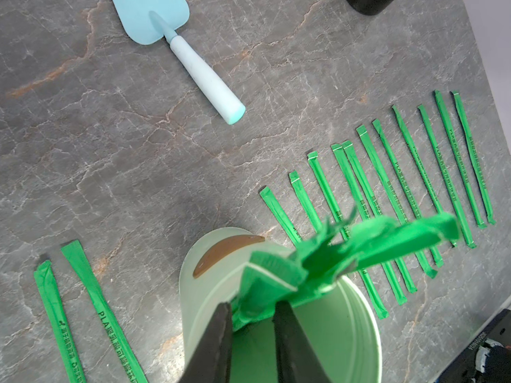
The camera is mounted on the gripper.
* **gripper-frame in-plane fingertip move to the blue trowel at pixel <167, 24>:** left: 0.088 m and up: 0.120 m
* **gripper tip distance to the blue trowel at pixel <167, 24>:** 0.276 m
